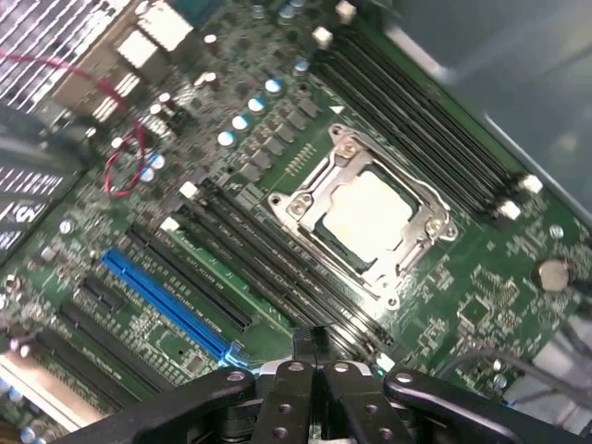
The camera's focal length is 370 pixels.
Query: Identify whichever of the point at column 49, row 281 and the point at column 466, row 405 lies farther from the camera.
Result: The point at column 49, row 281.
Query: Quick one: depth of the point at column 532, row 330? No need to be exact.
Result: Around 9 inches.
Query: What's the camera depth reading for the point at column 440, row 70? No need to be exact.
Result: Around 9 inches.
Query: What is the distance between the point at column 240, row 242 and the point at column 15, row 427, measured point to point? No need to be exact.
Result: Around 7 inches.
